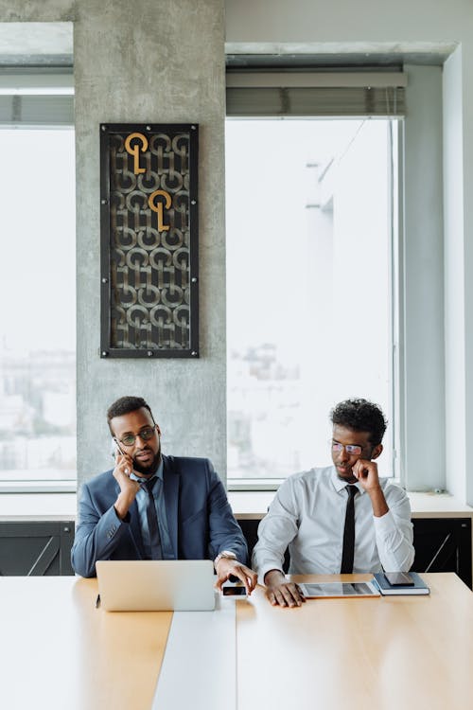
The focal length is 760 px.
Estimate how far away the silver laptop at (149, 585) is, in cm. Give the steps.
Edge pixels: (97, 585), (215, 585)
Real size parallel to the image plane ≈ 35.5 cm
Size in the image = 215 - 97 = 118 px
Depth = focal length * real size / size in the image = 760 * 35.5 / 118 = 228.6 cm
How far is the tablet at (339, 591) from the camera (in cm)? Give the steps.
Edge pixels: (301, 591), (377, 589)
Real size parallel to the image plane ≈ 25.2 cm
Size in the image = sqrt((377 - 301)^2 + (591 - 589)^2) = 76 px
Depth = focal length * real size / size in the image = 760 * 25.2 / 76 = 252.0 cm
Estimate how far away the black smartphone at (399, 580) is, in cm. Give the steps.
Edge pixels: (384, 578), (412, 578)
Real size parallel to the image plane ≈ 9.6 cm
Size in the image = 412 - 384 = 28 px
Depth = focal length * real size / size in the image = 760 * 9.6 / 28 = 260.6 cm
